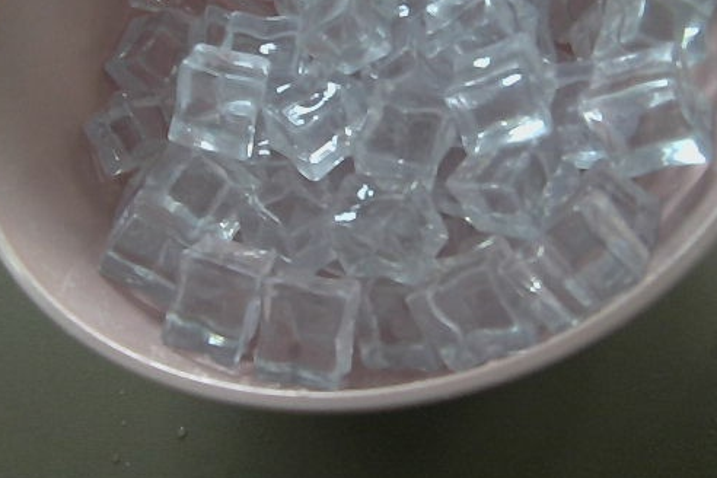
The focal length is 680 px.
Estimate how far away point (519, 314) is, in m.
0.15
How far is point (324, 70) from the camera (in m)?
0.20
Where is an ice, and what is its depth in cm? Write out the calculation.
Pixel: (220, 82)
Endpoints: (207, 149), (228, 49)
Size in the image = √((228 - 207)² + (149 - 49)²) = 102 px
Physical size ≈ 3.0 cm
Depth = focal length × physical size / size in the image = 680 × 3.0 / 102 = 20.0 cm
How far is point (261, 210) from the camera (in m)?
0.19
